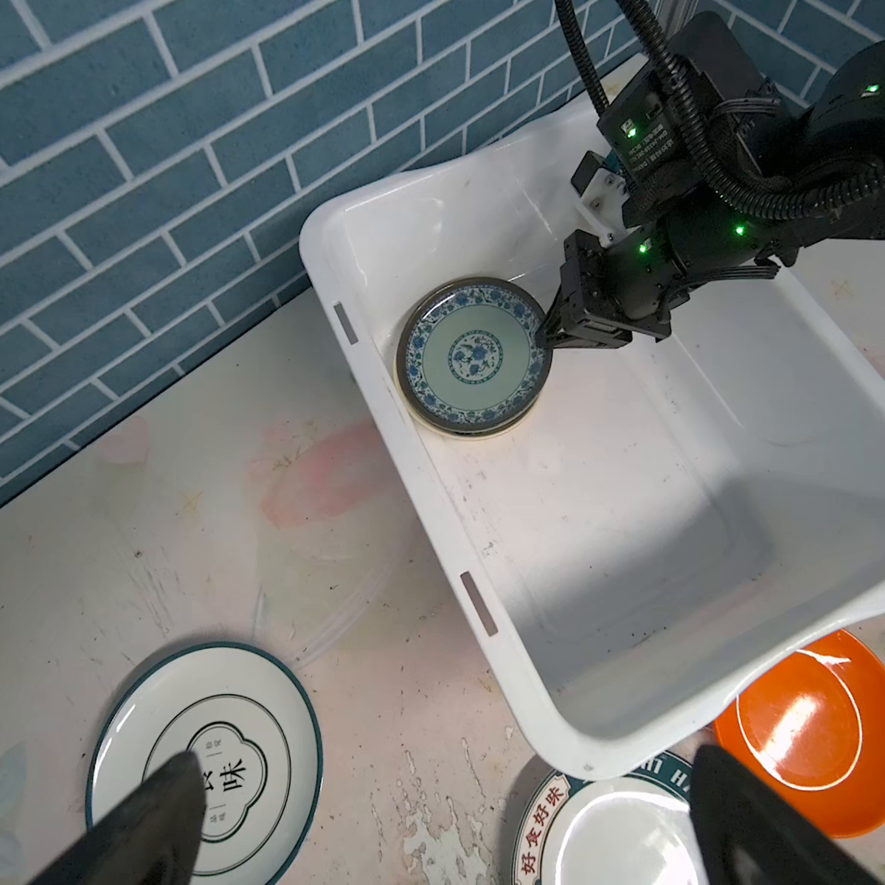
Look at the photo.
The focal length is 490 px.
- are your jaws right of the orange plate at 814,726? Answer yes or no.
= No
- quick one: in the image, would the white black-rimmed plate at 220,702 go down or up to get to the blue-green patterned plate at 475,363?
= up
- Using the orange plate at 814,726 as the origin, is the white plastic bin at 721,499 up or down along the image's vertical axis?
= up
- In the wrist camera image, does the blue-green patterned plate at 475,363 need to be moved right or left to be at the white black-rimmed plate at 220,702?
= left
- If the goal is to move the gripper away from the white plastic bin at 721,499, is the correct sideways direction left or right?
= left
